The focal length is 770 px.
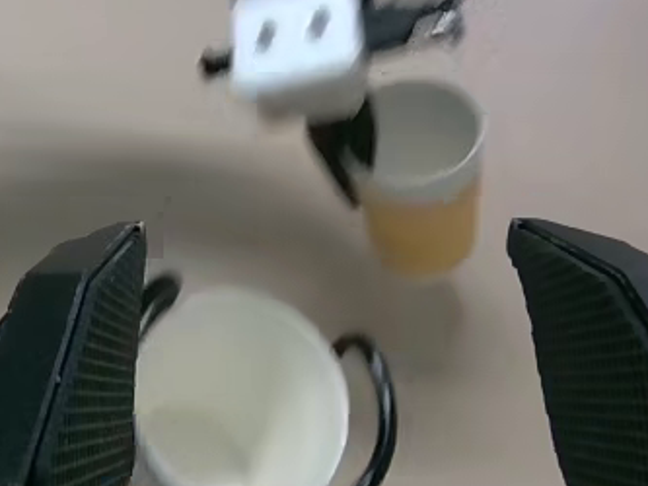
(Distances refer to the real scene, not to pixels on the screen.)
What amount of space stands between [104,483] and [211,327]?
20.4cm

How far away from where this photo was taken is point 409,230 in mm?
407

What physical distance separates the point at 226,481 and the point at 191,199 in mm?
176

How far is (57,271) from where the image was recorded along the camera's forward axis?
3.15 inches

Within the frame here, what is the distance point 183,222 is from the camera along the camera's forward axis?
41.0 centimetres

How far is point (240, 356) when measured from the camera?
288 millimetres

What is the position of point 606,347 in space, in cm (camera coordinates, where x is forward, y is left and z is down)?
(8.3, -2.8, 1.0)

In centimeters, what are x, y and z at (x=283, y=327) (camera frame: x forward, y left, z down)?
(28.3, 1.5, 3.0)

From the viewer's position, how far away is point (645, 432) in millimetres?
76

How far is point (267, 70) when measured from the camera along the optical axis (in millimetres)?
274

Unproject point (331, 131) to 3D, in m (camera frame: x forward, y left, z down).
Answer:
(0.363, -0.003, -0.053)

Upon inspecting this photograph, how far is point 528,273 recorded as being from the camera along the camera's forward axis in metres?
0.105

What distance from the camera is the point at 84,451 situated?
0.071 m

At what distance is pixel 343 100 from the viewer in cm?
29.0

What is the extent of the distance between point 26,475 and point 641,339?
56 millimetres

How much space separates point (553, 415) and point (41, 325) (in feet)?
0.201
